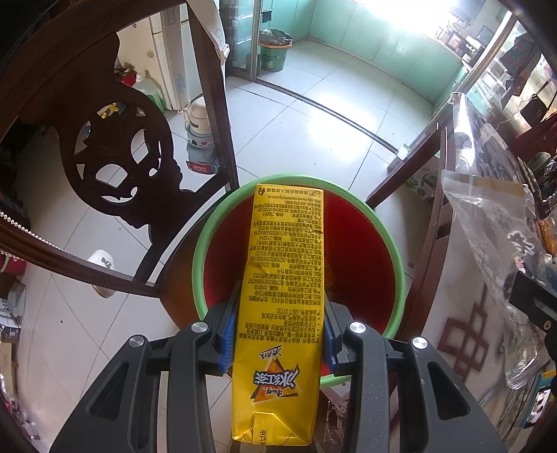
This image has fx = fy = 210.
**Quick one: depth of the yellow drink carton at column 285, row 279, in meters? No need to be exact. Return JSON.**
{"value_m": 0.09}

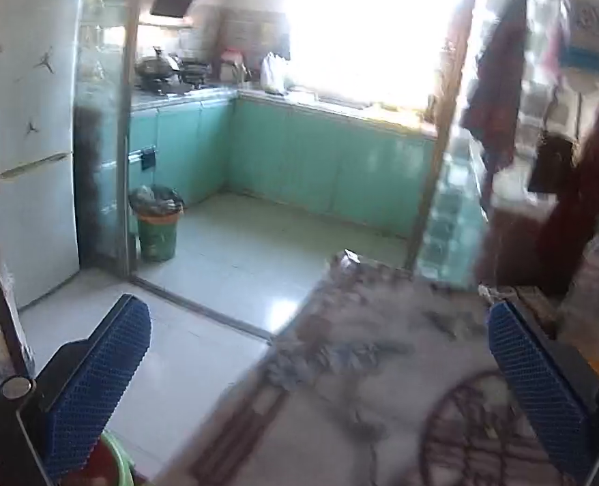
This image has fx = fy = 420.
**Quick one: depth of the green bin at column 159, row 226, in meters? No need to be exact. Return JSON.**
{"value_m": 2.04}

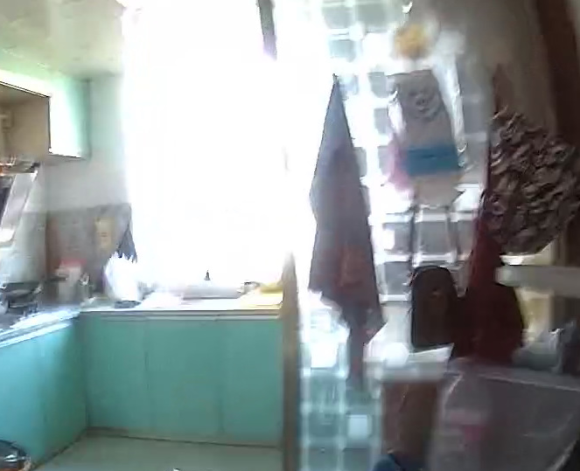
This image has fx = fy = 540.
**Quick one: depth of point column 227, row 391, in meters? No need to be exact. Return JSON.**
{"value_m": 2.81}

